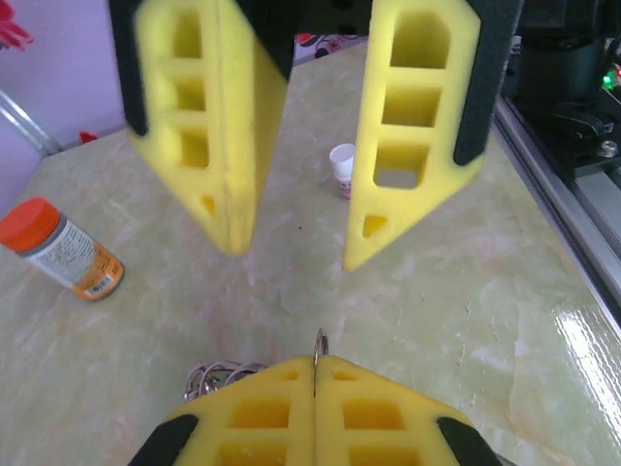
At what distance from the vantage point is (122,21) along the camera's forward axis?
8.0 centimetres

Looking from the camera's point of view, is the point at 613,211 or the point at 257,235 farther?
the point at 257,235

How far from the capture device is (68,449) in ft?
0.981

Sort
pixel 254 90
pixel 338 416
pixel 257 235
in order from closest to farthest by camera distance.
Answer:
1. pixel 338 416
2. pixel 254 90
3. pixel 257 235

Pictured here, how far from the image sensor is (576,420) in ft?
0.673

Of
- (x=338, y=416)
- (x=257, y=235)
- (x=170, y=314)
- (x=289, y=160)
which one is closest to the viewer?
(x=338, y=416)

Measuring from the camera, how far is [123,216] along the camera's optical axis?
48.8cm

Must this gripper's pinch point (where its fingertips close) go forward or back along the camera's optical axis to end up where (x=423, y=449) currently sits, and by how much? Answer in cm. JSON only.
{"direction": "back", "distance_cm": 3.7}

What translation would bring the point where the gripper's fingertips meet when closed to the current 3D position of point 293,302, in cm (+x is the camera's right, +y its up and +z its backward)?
(-1.5, -2.8, -22.1)

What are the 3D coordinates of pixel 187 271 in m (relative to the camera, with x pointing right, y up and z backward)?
(-0.124, -0.039, -0.383)

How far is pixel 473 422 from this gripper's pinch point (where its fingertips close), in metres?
0.176

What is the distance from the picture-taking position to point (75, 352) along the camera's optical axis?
0.363m

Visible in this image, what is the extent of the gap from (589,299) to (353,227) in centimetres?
23.4

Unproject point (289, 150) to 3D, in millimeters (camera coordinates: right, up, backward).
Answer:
(-25, 98, -456)

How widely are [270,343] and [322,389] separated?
236 millimetres

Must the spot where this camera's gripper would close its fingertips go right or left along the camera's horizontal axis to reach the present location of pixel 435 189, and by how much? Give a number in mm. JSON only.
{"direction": "right", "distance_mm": 25}

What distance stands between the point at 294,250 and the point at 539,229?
0.199 m

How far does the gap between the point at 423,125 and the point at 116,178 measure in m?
0.577

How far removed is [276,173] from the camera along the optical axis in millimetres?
438

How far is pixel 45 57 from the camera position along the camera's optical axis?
0.628 meters

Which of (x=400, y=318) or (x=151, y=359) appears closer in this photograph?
(x=400, y=318)

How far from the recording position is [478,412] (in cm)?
22.3

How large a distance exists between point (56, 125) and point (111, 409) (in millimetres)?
627

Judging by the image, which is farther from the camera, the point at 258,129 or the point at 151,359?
the point at 151,359

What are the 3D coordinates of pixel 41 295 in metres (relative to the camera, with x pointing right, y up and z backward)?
(-0.314, -0.073, -0.441)

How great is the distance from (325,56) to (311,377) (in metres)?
0.590

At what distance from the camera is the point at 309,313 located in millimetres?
305
